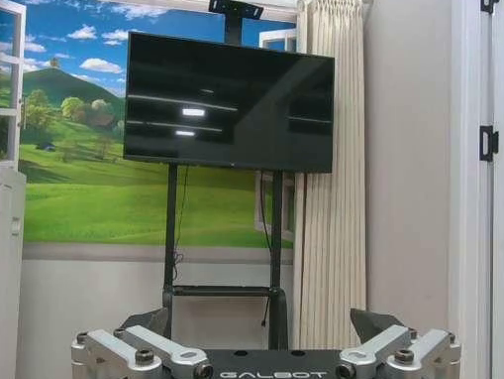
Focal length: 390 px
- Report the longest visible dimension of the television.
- about 0.95 metres
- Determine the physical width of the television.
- about 0.55 metres
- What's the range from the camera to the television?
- about 1.75 metres
